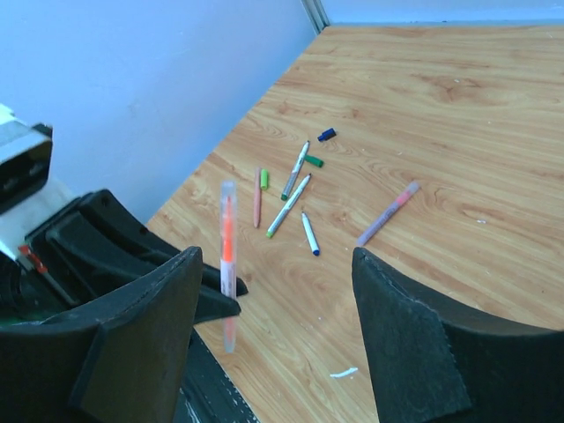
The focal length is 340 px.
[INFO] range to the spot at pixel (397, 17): 73.1cm.
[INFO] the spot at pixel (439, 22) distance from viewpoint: 66.3cm.
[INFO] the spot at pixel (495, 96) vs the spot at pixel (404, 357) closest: The spot at pixel (404, 357).
